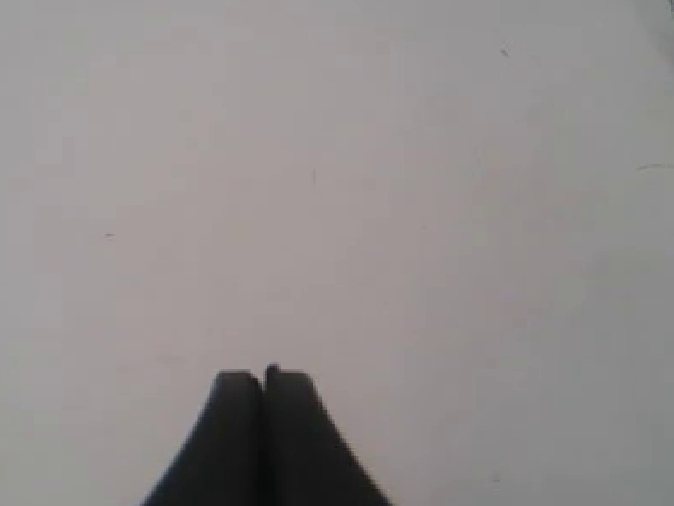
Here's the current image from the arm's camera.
A string stretched from the point at column 623, row 412 to the point at column 555, row 353 would measure 3 centimetres.
Relative to the camera, the point at column 459, row 441 sits at a depth of 26 centimetres.
The actual distance between the point at column 310, row 209 and the point at column 481, row 178 is close to 7 centimetres.
